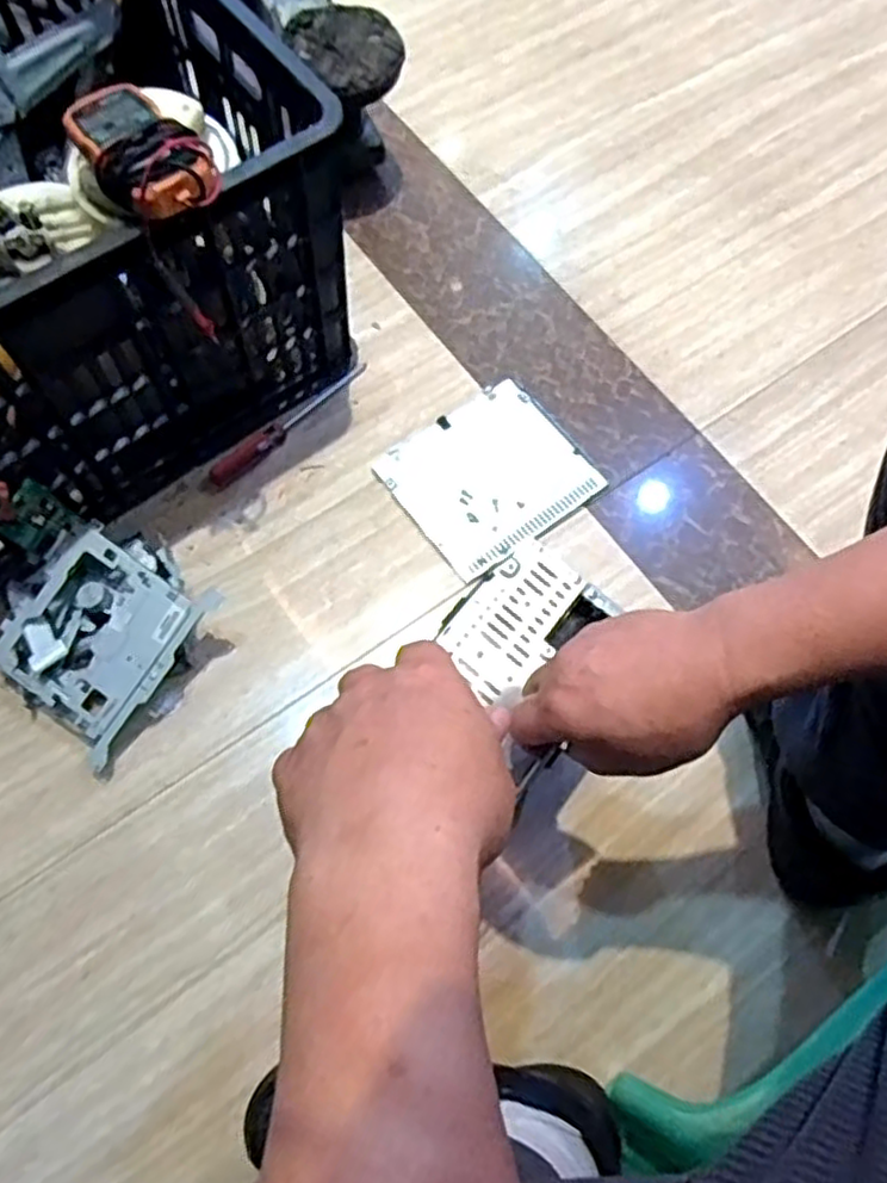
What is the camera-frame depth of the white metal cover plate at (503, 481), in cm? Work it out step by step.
Opposite edges: (420, 532), (554, 425)
True span across the line of sight ≈ 16.9 cm
Apparent span = √((554 − 420)² + (532 − 425)²) = 171 px
Focal length ≈ 810 px
Distance from the camera = focal length × true span ÷ apparent span = 810 × 16.9 ÷ 171 = 80.1 cm
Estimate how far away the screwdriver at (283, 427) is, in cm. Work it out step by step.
Opposite edges: (204, 487), (364, 368)
True span across the line of sight ≈ 19.6 cm
Apparent span = √((364 − 204)² + (487 − 368)²) = 199 px
Distance from the camera = focal length × true span ÷ apparent span = 810 × 19.6 ÷ 199 = 79.8 cm
